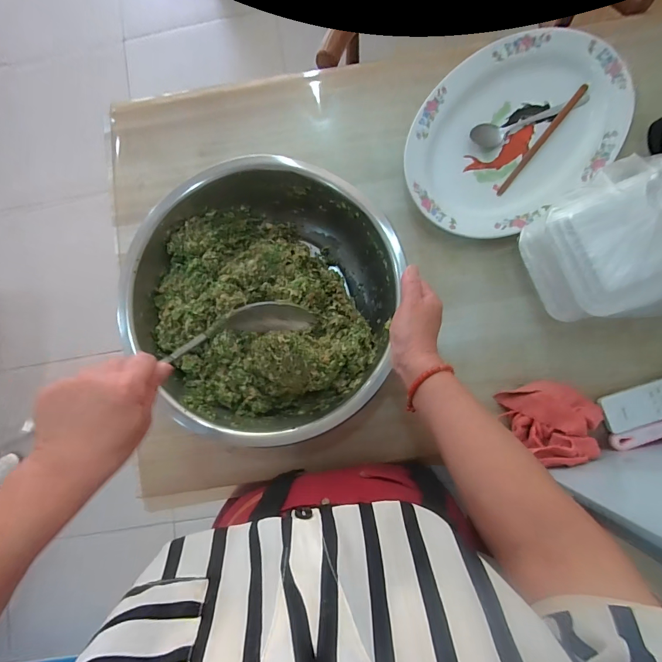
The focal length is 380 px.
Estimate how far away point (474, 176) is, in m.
0.523
